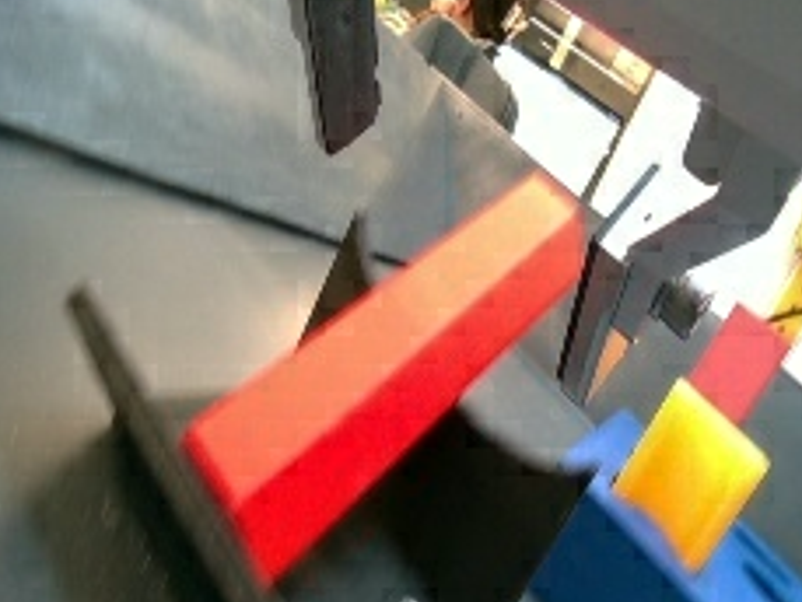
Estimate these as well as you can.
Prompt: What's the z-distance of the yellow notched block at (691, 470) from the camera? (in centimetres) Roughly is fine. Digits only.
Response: 27

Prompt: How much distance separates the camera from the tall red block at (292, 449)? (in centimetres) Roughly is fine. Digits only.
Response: 14

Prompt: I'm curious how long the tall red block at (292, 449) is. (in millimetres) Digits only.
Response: 151

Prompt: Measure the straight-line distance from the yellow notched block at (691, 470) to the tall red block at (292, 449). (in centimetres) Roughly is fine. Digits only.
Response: 21

